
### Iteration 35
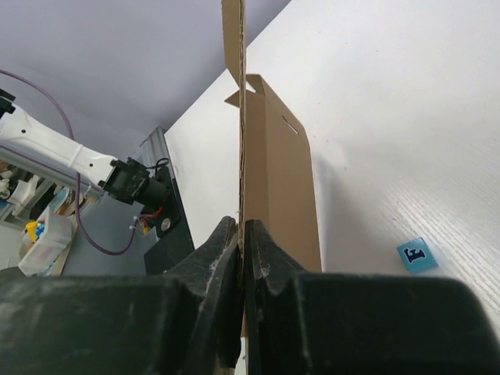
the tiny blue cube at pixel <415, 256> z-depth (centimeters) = 32.5
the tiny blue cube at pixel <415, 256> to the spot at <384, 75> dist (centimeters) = 29.5
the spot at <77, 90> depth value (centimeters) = 78.8

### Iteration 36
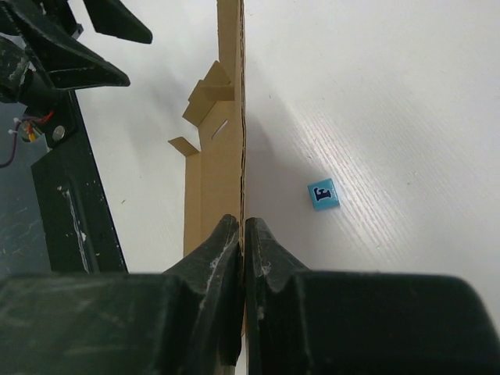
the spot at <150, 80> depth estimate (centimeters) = 51.5
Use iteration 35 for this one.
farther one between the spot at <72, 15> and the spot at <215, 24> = spot at <215, 24>
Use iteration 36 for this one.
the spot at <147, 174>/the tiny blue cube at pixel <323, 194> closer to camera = tiny blue cube at pixel <323, 194>
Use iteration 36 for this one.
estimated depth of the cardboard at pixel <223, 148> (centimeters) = 37.6
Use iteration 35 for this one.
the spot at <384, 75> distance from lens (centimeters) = 47.9
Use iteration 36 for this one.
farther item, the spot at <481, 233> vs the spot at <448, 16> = spot at <448, 16>
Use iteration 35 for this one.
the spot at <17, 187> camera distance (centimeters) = 138.8
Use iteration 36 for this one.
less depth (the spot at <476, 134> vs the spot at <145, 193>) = spot at <476, 134>
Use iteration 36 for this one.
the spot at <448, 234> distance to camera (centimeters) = 31.3
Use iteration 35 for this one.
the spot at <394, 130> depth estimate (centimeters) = 42.7
